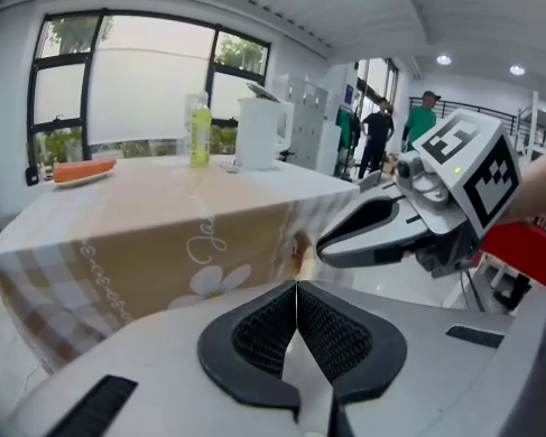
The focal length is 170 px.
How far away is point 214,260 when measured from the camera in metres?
0.271

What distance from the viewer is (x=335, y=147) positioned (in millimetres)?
2878

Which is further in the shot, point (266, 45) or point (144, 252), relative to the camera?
point (266, 45)

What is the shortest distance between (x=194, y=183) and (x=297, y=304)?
1.081 ft

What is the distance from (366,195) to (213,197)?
9.44 inches

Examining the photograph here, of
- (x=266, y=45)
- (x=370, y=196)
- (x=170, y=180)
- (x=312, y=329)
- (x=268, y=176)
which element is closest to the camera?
(x=312, y=329)

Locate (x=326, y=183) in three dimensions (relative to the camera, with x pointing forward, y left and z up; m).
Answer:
(0.479, -0.160, 0.104)

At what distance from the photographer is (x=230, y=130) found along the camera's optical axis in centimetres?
248.8

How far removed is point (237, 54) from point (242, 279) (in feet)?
10.235

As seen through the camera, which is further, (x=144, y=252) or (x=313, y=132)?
(x=313, y=132)

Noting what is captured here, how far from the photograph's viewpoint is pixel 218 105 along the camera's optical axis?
7.256 feet

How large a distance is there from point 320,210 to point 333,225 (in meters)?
0.225

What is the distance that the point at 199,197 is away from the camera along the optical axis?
28.1 cm

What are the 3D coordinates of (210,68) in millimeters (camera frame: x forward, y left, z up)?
(1873, 979, 2136)

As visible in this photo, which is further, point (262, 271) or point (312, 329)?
point (262, 271)

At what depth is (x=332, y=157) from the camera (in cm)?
294.1

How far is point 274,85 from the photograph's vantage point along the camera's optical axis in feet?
7.124

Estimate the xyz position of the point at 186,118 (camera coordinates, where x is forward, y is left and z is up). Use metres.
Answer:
(1.676, 1.029, 1.132)

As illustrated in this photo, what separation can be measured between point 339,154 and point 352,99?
57.36 inches

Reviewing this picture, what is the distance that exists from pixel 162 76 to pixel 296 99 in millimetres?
1915

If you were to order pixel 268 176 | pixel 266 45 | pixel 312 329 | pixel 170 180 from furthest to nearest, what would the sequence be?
1. pixel 266 45
2. pixel 268 176
3. pixel 170 180
4. pixel 312 329

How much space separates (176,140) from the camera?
2.138 metres

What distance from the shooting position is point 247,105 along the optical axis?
1.554ft
